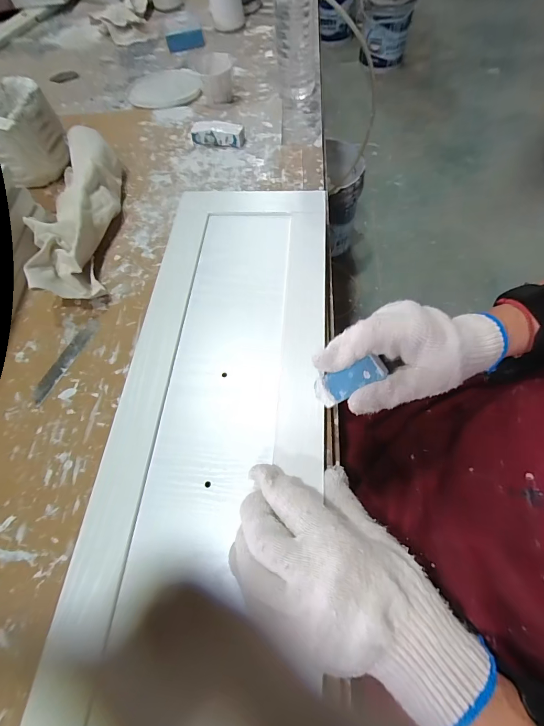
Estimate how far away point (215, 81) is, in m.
0.50
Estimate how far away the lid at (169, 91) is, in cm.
56.5
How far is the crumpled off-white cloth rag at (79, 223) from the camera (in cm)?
39.4
